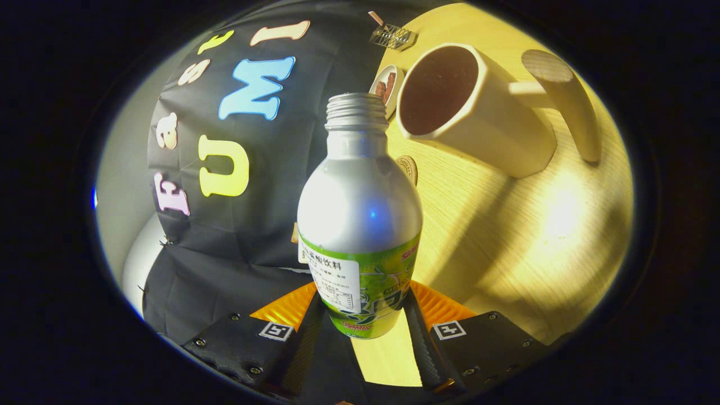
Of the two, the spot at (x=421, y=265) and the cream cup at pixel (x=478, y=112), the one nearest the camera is the cream cup at pixel (x=478, y=112).
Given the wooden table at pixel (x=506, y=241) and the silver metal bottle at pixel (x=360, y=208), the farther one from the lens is the wooden table.
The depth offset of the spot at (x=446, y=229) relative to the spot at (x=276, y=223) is -22.4 inches.
